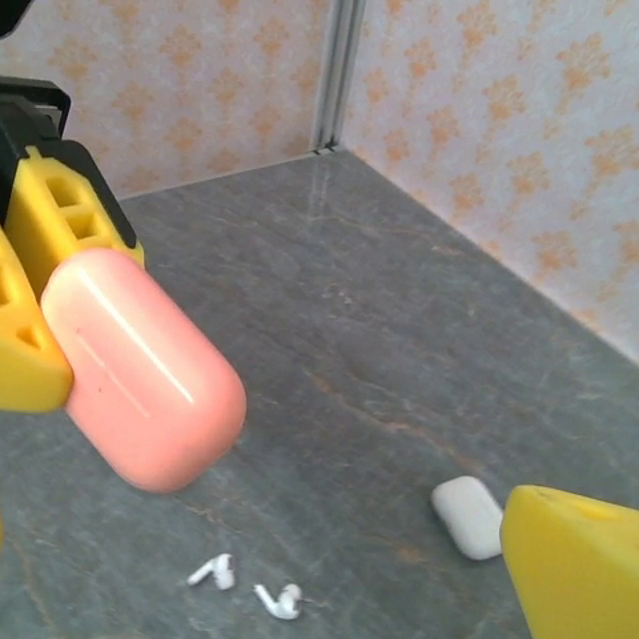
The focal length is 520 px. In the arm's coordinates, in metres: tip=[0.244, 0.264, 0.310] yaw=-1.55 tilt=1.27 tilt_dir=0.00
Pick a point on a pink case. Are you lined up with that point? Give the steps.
Pink case: pixel (145, 373)
Spot straight below the gripper: below the image
Gap right in the image: about -0.023 m
Gap up in the image: about 0.032 m
Image right, in the arm's axes = (cos(yaw), sin(yaw)) = (cos(-1.55), sin(-1.55)) = (0.021, -1.000)
Image up, in the arm's axes = (-sin(yaw), cos(yaw)) = (1.000, 0.021)
Move = gap right * image right + gap up * image up = -0.023 * (0.021, -1.000) + 0.032 * (1.000, 0.021) = (0.032, 0.024) m
Target = tip + move = (0.244, 0.264) + (0.032, 0.024) = (0.276, 0.288) m
Length of the move = sqrt(0.032^2 + 0.024^2) = 0.040 m
Lined up (within 0.02 m)? 0.040 >= 0.02, so no
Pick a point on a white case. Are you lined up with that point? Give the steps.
White case: pixel (469, 518)
Spot straight below the gripper: below the image
Gap right in the image: about 0.178 m
Gap up in the image: about 0.133 m
Image right, in the arm's axes = (cos(yaw), sin(yaw)) = (cos(-1.55), sin(-1.55)) = (0.021, -1.000)
Image up, in the arm's axes = (-sin(yaw), cos(yaw)) = (1.000, 0.021)
Move = gap right * image right + gap up * image up = 0.178 * (0.021, -1.000) + 0.133 * (1.000, 0.021) = (0.137, -0.175) m
Target = tip + move = (0.244, 0.264) + (0.137, -0.175) = (0.381, 0.089) m
Length of the move = sqrt(0.137^2 + (-0.175)^2) = 0.222 m
Lined up (within 0.02 m)? 0.222 >= 0.02, so no
